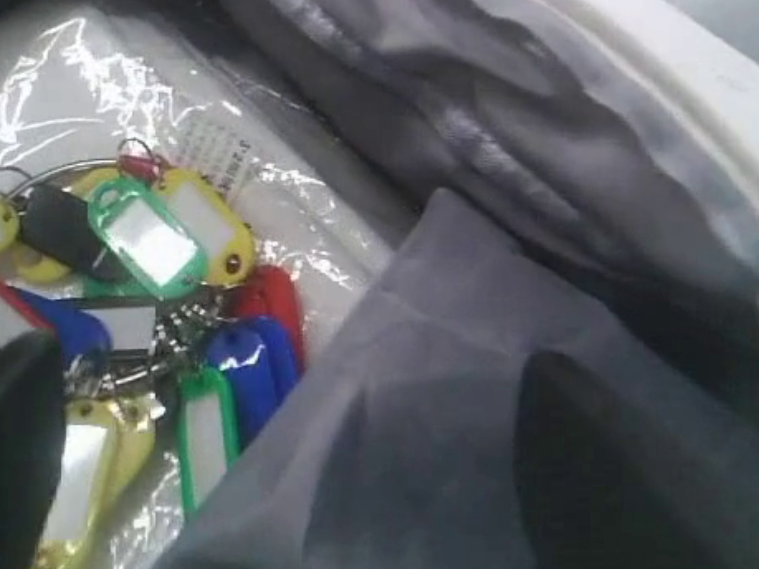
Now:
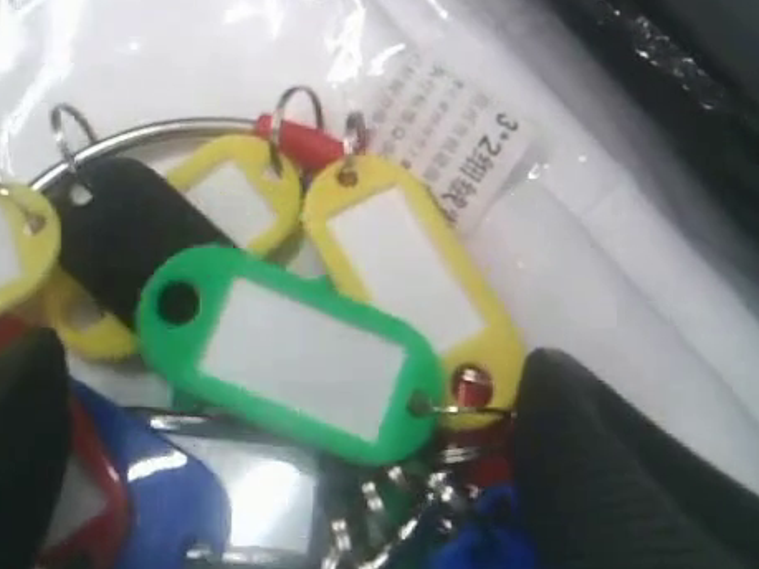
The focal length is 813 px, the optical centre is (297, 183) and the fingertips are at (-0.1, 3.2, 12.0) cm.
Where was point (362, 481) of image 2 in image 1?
[171, 313]
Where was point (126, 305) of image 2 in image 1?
[57, 252]
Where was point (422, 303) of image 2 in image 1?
[209, 236]
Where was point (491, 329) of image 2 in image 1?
[242, 245]
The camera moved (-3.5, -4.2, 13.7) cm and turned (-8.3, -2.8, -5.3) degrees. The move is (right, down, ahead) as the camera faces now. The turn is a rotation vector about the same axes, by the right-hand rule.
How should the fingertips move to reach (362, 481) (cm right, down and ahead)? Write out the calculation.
Same point in image 1: (171, 313)
Lens distortion: small
Without the rotation = (171, 313) rotated by (8.3, 2.8, 5.3) degrees = (207, 184)
Disparity in y = 184 - 481 = -297 px
Pixels from centre = 184 - 183 = 1 px
Depth = (focal length * move down - pixels from centre * move ahead) / disparity = (813 * (-4.2) - 1 * 13.7) / (-297) = (-3414.6 - 13.7) / (-297) = -3428.3 / (-297) = 11.5 cm
Right of the camera = (x - centre x) * depth / focal length = (362 - 297) * 11.5 / 813 = 0.9 cm
Down from the camera = (y - centre y) * depth / focal length = (481 - 183) * 11.5 / 813 = 4.2 cm
From the fingertips = (right, down, depth) - fingertips = (0.9, 4.2, 11.5) - (-0.1, 3.2, 12.0) = (1.0, 1.0, -0.5) cm
Would the fingertips close on that exact spot? yes
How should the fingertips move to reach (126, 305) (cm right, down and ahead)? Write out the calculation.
Same point in image 1: (57, 252)
Lens distortion: small
Without the rotation = (57, 252) rotated by (8.3, 2.8, 5.3) degrees = (100, 114)
Disparity in y = 114 - 305 = -191 px
Pixels from centre = 114 - 183 = -69 px
Depth = (focal length * move down - pixels from centre * move ahead) / disparity = (813 * (-4.2) - (-69) * 13.7) / (-191) = (-3414.6 - (-945.3)) / (-191) = -2469.3 / (-191) = 12.9 cm
Right of the camera = (x - centre x) * depth / focal length = (126 - 297) * 12.9 / 813 = -2.7 cm
Down from the camera = (y - centre y) * depth / focal length = (305 - 183) * 12.9 / 813 = 1.9 cm
From the fingertips = (right, down, depth) - fingertips = (-2.7, 1.9, 12.9) - (-0.1, 3.2, 12.0) = (-2.6, -1.3, 0.9) cm
Would the fingertips close on that exact spot? maybe
